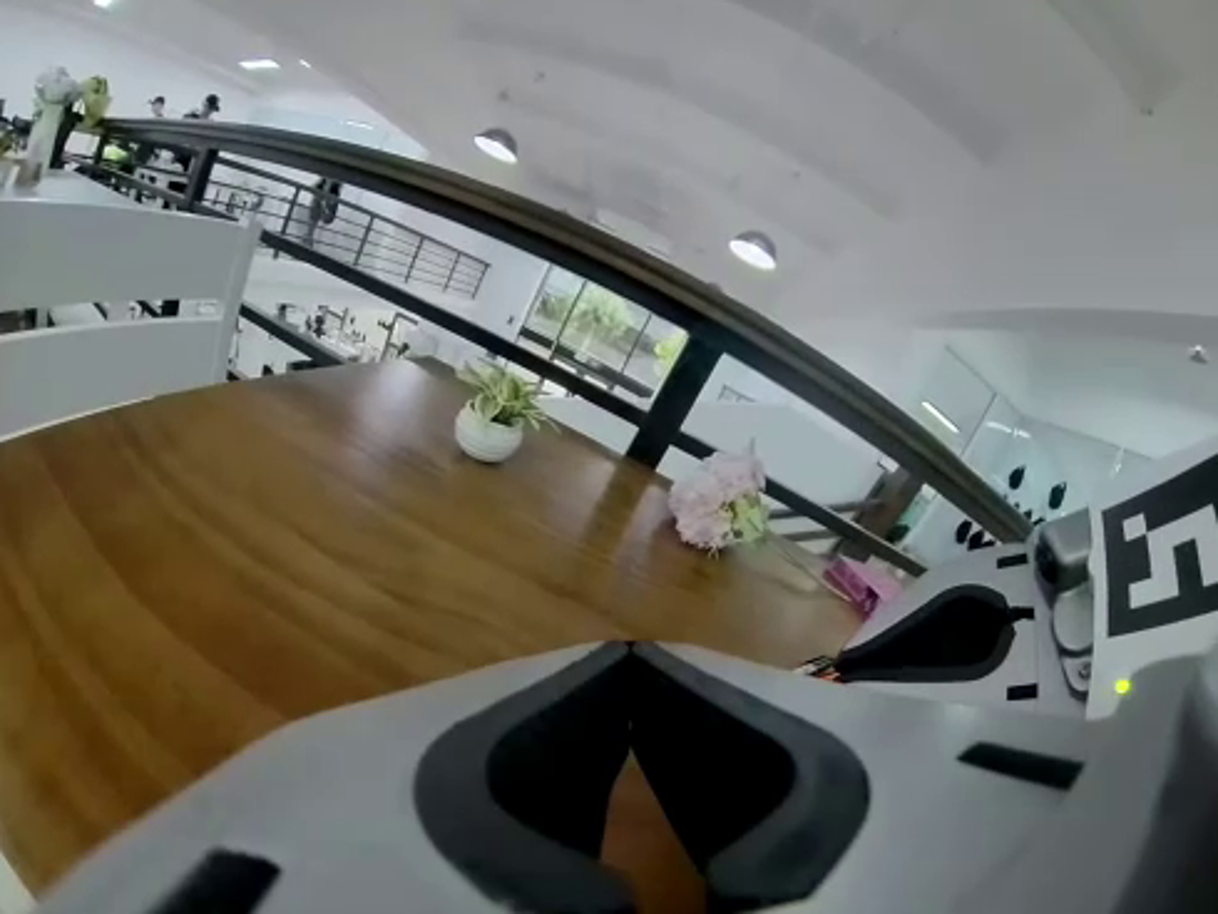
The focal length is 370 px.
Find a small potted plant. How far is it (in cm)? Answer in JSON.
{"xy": [488, 428], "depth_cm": 31.0}
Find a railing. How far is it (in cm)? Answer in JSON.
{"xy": [719, 326], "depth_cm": 55.4}
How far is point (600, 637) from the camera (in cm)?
21.2
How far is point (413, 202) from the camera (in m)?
0.525
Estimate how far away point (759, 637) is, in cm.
29.0
